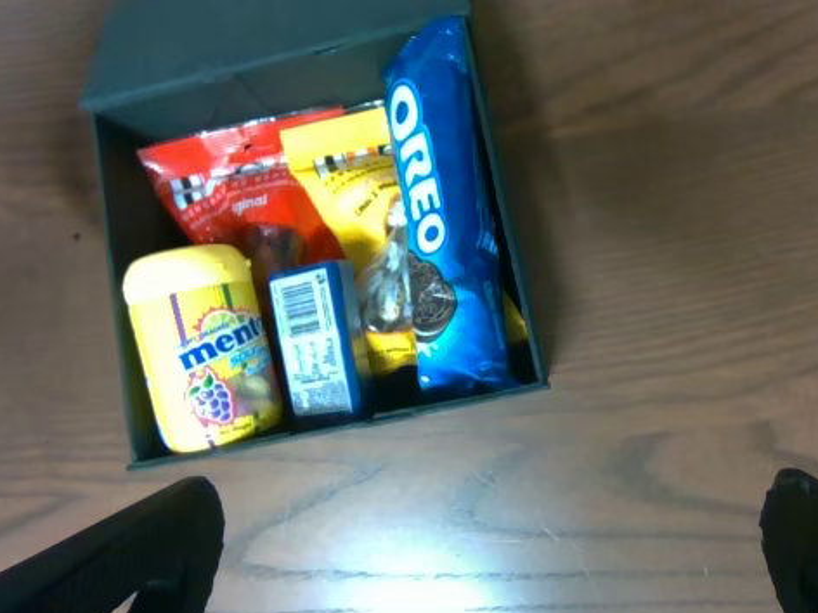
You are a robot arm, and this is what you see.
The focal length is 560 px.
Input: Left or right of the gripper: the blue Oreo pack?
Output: left
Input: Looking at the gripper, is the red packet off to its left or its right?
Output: left
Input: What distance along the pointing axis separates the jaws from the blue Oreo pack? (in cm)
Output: 16.8 centimeters
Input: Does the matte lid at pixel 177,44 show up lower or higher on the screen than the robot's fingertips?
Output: higher
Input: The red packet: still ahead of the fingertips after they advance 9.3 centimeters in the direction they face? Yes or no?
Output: yes
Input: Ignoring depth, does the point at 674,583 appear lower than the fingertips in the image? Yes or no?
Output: yes
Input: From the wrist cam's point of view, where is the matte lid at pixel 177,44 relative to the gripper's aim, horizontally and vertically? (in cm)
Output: 15.7 centimeters left and 7.6 centimeters up
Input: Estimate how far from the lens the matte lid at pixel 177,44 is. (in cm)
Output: 28.0 centimeters
